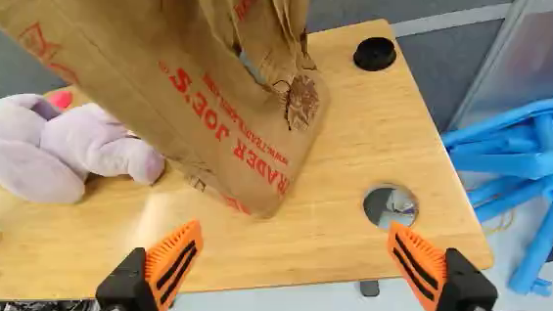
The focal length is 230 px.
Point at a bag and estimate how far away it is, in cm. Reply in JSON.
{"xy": [180, 36], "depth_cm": 20.2}
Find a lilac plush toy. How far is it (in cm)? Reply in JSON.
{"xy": [41, 152], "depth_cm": 38.6}
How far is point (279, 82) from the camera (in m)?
0.330
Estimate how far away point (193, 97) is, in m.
0.228
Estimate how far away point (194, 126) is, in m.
0.225
